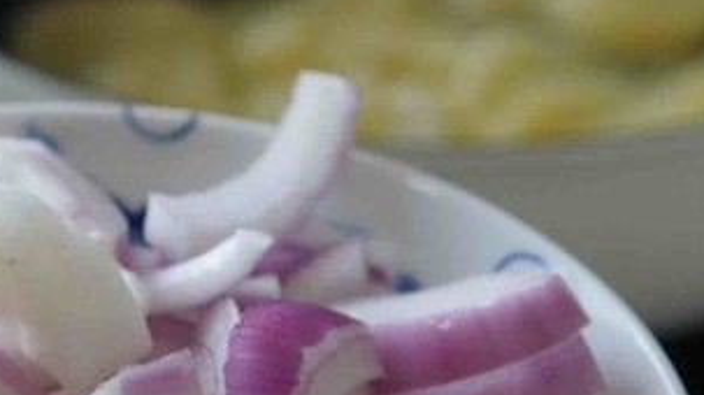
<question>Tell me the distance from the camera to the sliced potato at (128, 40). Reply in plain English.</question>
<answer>The distance from the camera to the sliced potato at (128, 40) is 0.679 m.</answer>
